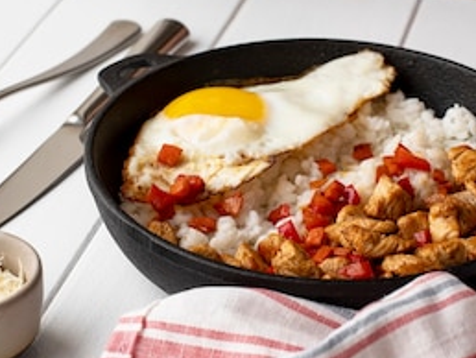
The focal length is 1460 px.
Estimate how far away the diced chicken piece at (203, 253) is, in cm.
101.7
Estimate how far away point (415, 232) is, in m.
1.04
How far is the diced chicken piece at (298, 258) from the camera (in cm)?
100.3
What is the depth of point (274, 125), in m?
1.15
